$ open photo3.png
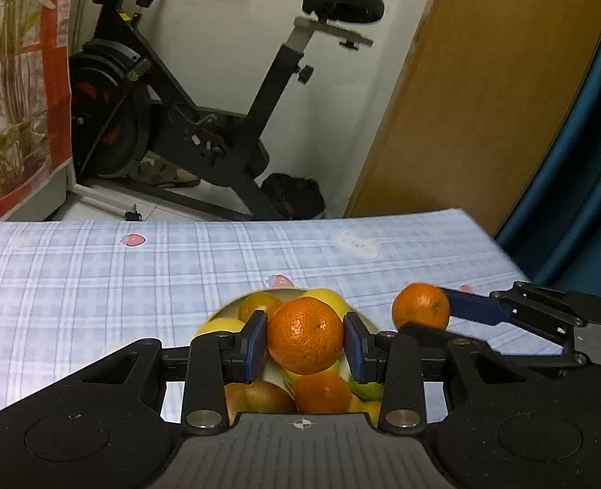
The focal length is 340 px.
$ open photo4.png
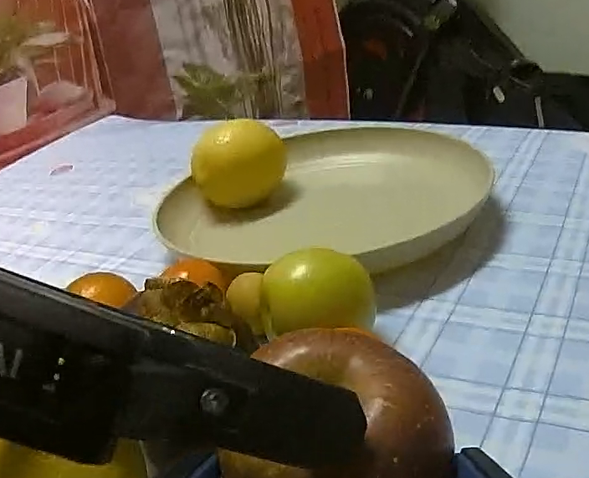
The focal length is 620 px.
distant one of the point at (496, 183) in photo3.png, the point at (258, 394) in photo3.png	The point at (496, 183) in photo3.png
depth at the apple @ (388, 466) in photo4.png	0.118 meters
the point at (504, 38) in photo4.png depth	1.069 meters
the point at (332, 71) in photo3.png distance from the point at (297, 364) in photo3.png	1.103 meters
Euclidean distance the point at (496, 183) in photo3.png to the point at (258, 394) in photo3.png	0.570 meters
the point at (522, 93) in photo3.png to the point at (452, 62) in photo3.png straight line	0.139 meters
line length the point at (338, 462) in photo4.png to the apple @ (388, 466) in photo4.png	0.011 meters
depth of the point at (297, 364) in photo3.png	0.135 meters
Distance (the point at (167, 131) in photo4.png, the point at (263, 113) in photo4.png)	0.624 meters
